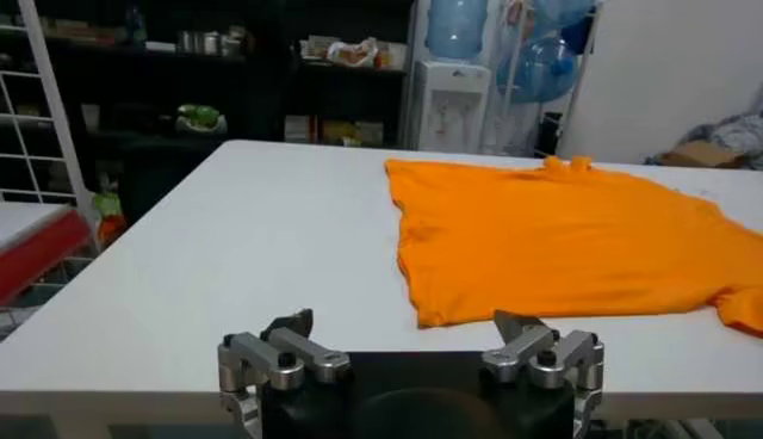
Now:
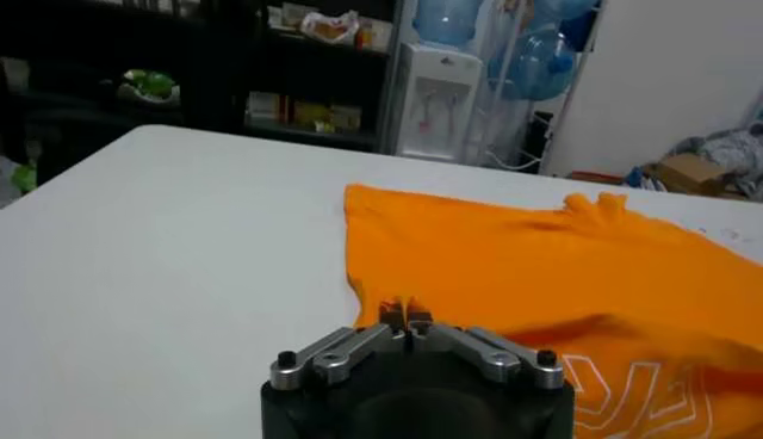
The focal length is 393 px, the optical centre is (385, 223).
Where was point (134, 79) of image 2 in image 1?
[186, 112]
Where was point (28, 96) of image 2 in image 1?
[100, 134]
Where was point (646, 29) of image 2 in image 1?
[645, 27]
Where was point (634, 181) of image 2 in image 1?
hidden
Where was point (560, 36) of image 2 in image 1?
[561, 42]
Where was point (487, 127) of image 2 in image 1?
[500, 130]
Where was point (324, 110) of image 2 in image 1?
[350, 127]
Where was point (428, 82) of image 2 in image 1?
[442, 94]
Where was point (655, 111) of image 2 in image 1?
[662, 103]
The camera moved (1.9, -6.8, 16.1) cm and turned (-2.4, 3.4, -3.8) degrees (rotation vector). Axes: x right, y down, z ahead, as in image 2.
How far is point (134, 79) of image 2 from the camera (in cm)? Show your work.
In image 1: (186, 112)
Lens distortion: small
Corrected for the turn = (186, 112) rotated by (2.4, -3.4, 3.8) degrees = (162, 76)
Shift in x = 162 − 134 = 28 px
Pixels from centre = 162 − 385 = -223 px
Depth = (focal length × move right − pixels from centre × move ahead) / shift = (393 × 1.9 − (-223) × 16.1) / 28 = (746.7 − (-3590.3)) / 28 = 4337 / 28 = 154.9 cm
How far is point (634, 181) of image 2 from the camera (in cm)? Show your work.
In image 1: hidden, so can't triangulate
Depth by eye ≈ 212.9 cm
